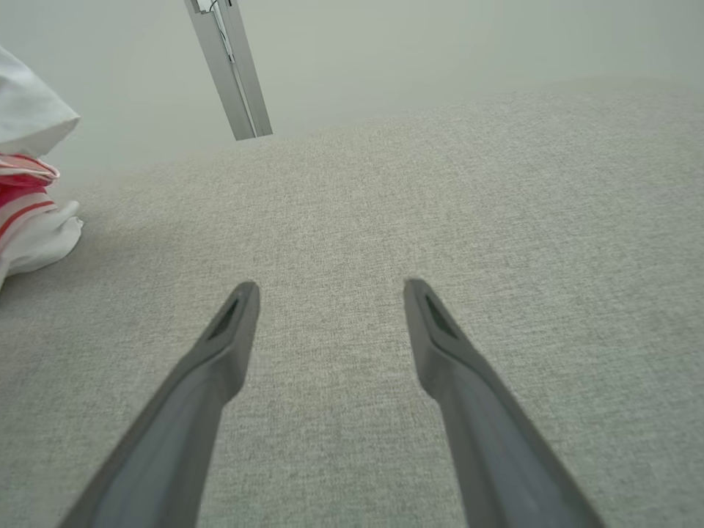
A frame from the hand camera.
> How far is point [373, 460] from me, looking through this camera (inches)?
5.4
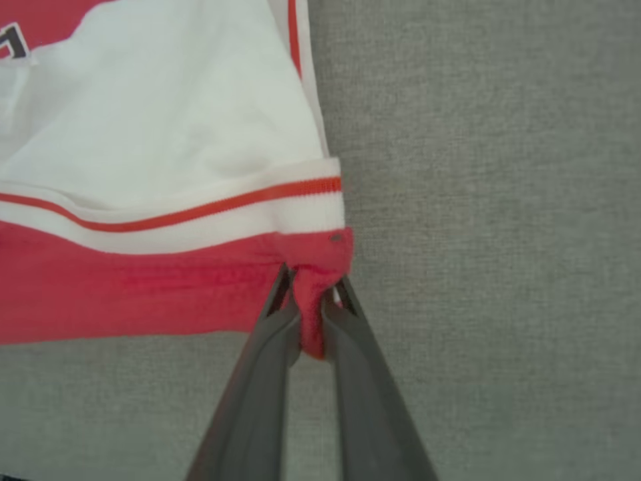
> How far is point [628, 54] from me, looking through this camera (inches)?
5.0
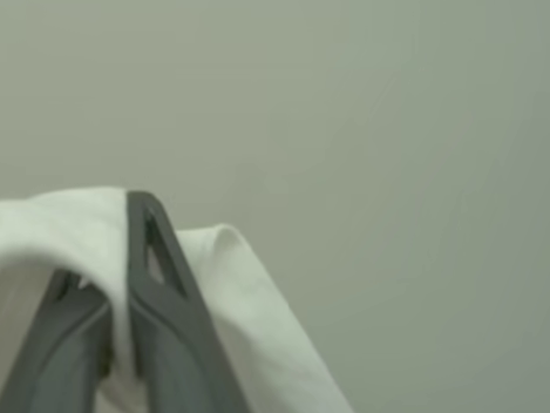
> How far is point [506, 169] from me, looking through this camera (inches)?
23.6
